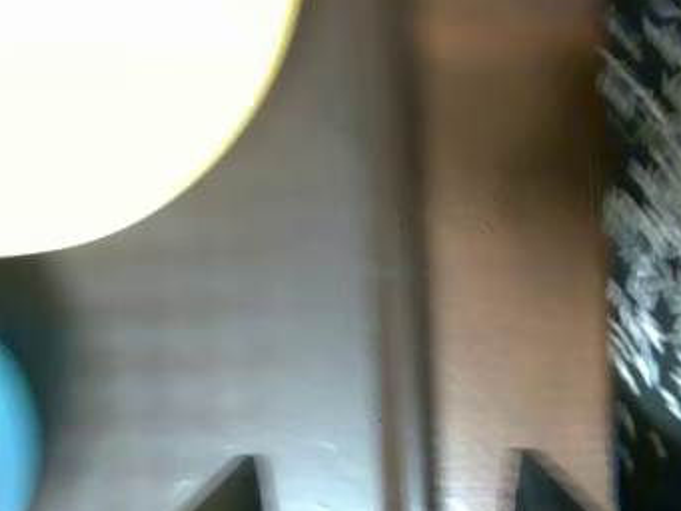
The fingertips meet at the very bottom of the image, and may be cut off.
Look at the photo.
- L/R offset from the gripper to the yellow plate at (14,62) (centimetres; use signs: + is right): -12.4
- fingers to the yellow plate forward along the approach axis (centimetres): 15.7
